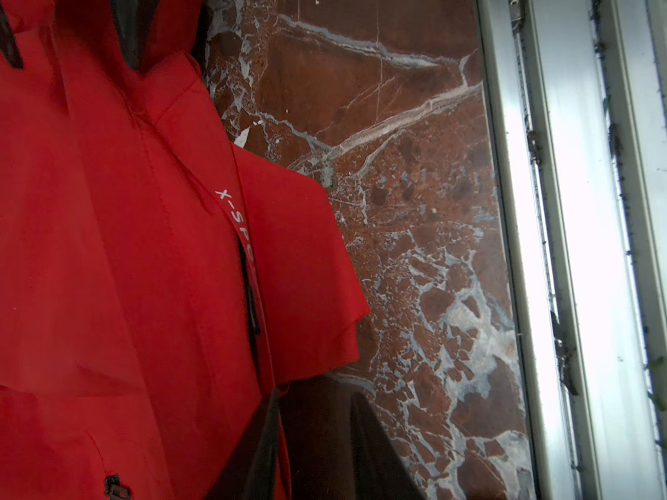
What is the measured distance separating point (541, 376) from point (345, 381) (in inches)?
3.78

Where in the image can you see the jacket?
(89, 259)

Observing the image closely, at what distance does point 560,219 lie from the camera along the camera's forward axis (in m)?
0.139

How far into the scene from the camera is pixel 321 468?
16.8cm

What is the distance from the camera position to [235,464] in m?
0.063

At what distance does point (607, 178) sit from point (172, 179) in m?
0.201

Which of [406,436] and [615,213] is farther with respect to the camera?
[406,436]

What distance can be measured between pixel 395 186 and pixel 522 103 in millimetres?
70

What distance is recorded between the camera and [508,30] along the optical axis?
5.82 inches

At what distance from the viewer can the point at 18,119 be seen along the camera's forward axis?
0.155 m

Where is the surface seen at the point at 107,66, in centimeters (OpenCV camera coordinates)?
(-12.0, -9.1, 14.1)

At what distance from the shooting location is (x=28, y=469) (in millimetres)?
200

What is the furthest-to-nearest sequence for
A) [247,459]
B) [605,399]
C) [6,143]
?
[6,143] → [605,399] → [247,459]

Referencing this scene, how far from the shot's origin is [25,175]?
0.157 meters

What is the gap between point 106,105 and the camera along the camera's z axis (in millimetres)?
128

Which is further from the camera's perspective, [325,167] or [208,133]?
[325,167]

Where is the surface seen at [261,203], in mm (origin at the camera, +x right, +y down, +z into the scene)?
(-41, -25, 156)

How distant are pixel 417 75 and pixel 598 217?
0.109 metres
